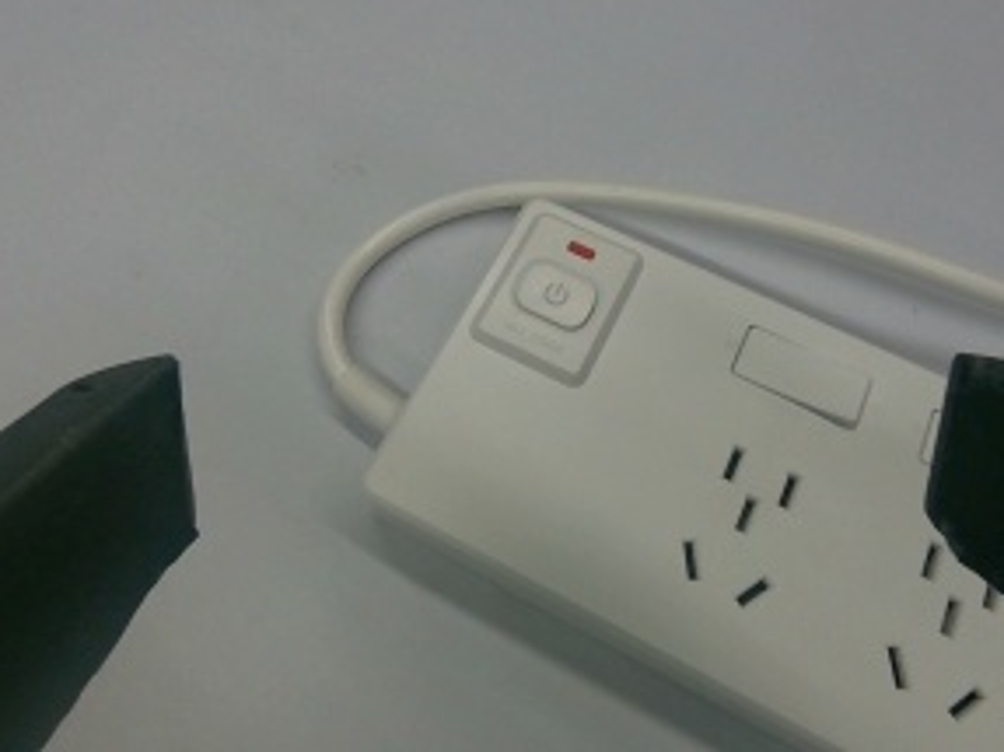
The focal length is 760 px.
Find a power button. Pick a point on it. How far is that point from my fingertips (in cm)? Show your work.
Where the fingertips would meet: at (545, 375), depth ≈ 11.2 cm
Power button: at (554, 295), depth ≈ 17.9 cm
Ahead = object depth - fingertip depth = 17.9 - 11.2 = 6.7 cm
Right of the fingertips ≈ 0.7 cm
Down from the fingertips ≈ -1.5 cm
Straight-line distance = √(ahead² + right² + down²) = √(6.7² + 0.7² + (-1.5)²) = 6.9 cm
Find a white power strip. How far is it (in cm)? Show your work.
Location: (652, 445)
Edges: (713, 694), (898, 356)
Size in pixels = √((898 - 713)² + (694 - 356)²) = 385 px
True size ≈ 8.6 cm
Depth = focal length · true size / size in pixels = 760 · 8.6 / 385 = 17.0 cm
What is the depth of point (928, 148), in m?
0.23
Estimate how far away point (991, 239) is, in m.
0.22
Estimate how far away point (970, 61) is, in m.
0.24
